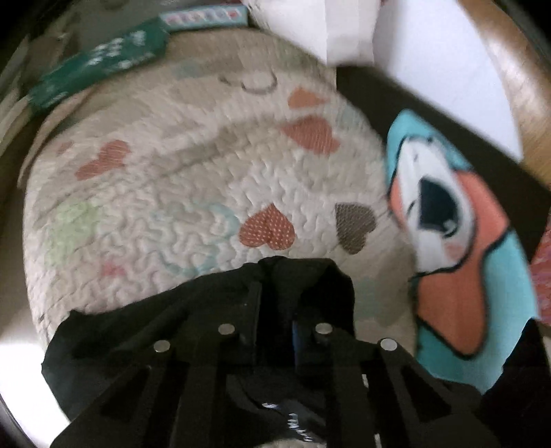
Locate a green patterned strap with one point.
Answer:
(103, 65)

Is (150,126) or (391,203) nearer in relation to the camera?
(150,126)

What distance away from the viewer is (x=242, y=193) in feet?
0.86

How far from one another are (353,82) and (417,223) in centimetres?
38.1

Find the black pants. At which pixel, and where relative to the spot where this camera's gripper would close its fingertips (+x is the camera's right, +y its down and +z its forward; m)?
[165, 324], offset (-0.094, 0.045, 0.022)

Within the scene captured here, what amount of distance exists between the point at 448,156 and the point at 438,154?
0.73 inches

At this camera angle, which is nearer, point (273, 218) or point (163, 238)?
point (163, 238)

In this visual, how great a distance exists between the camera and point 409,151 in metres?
0.28

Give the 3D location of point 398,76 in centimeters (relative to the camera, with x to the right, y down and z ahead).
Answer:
(34.2, -42.8, 39.1)

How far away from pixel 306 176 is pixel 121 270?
268 millimetres

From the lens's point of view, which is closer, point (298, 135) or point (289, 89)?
point (298, 135)

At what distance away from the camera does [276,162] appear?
290 mm

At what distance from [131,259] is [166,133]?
0.19m

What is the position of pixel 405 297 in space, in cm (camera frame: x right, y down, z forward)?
(19.4, 9.7, 25.8)

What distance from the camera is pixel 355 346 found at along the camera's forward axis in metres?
0.07

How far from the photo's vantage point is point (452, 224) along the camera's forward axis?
20.8 centimetres

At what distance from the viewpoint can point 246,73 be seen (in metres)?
0.36

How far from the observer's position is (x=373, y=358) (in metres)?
0.06

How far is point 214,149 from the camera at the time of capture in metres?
0.27
